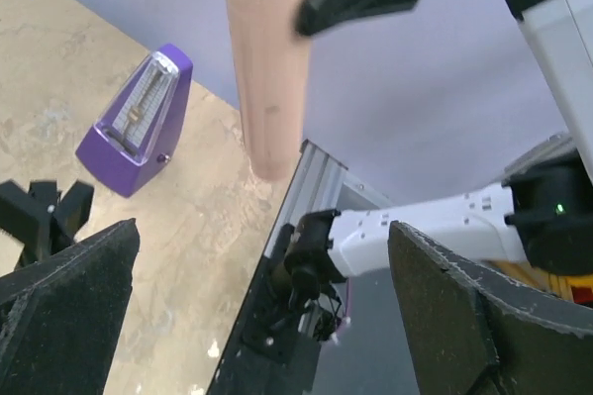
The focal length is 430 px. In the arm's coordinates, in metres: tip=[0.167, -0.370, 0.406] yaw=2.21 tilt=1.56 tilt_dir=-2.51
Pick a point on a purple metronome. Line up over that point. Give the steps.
Purple metronome: pixel (126, 149)
Spot straight below the gripper: below the picture
Offset right in the picture ≈ -0.039 m
Offset up in the picture ≈ 0.278 m
Picture right, in the arm's axes = (cos(yaw), sin(yaw)) = (cos(2.21), sin(2.21)) = (-0.597, 0.803)
Picture up, in the arm's axes = (-sin(yaw), cos(yaw)) = (-0.803, -0.597)
Move = offset right × picture right + offset up × picture up = -0.039 × (-0.597, 0.803) + 0.278 × (-0.803, -0.597) = (-0.200, -0.197) m
Target = tip + move = (0.167, -0.370) + (-0.200, -0.197) = (-0.033, -0.567) m
Length of the move = √((-0.200)² + (-0.197)²) = 0.281 m
Lined up before the move (within 0.02 m)? 0.281 ≥ 0.02, so no
